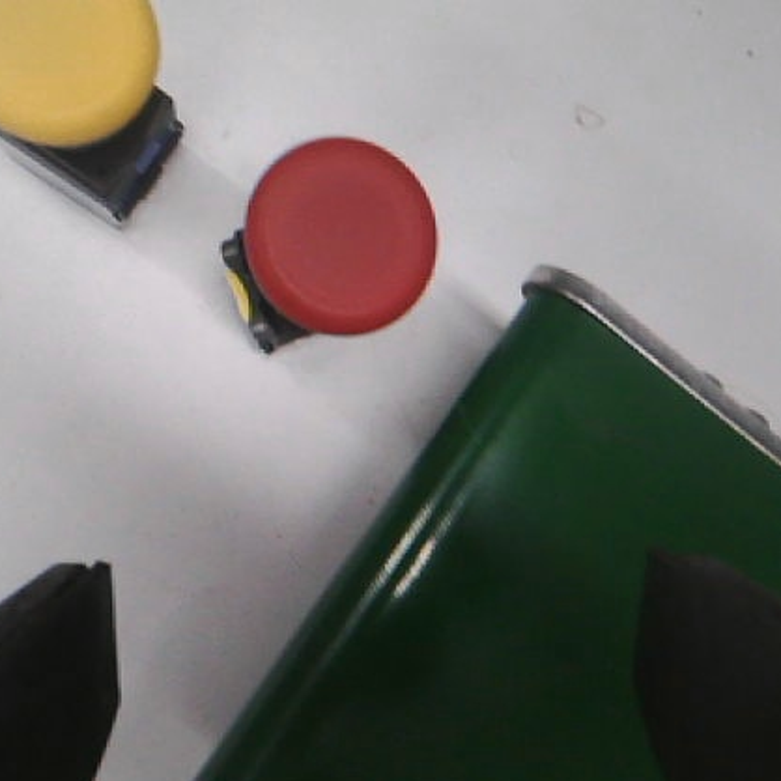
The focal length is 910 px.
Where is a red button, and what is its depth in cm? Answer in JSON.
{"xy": [340, 236], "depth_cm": 18.0}
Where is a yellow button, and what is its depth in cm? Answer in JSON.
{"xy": [51, 64], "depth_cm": 17.0}
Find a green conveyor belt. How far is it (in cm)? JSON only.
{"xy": [525, 654], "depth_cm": 19.0}
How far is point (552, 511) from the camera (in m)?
0.191
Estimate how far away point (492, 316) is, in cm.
26.3
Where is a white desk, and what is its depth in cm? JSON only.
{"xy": [4, 430], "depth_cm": 23.8}
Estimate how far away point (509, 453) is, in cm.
19.0
